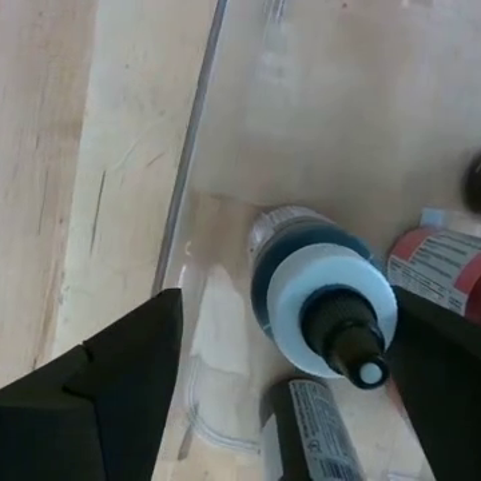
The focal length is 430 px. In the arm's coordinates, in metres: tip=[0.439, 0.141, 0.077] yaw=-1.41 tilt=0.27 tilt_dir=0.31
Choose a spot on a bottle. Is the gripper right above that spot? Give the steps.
Bottle: pixel (324, 302)
Going straight down, the gripper lands at: (291, 310)
Error right in the image ≈ 0.004 m
Error up in the image ≈ 0.007 m
Image right, in the arm's axes = (cos(yaw), sin(yaw)) = (cos(-1.41), sin(-1.41)) = (0.160, -0.987)
Image up, in the arm's axes = (-sin(yaw), cos(yaw)) = (0.987, 0.160)
Move = error right × image right + error up × image up = 0.004 × (0.160, -0.987) + 0.007 × (0.987, 0.160) = (0.008, -0.003) m
Target = tip + move = (0.439, 0.141) + (0.008, -0.003) = (0.447, 0.138) m
Distance to move = √(0.008² + (-0.003)²) = 0.009 m
Lined up (within 0.02 m)? 0.009 < 0.02, so yes
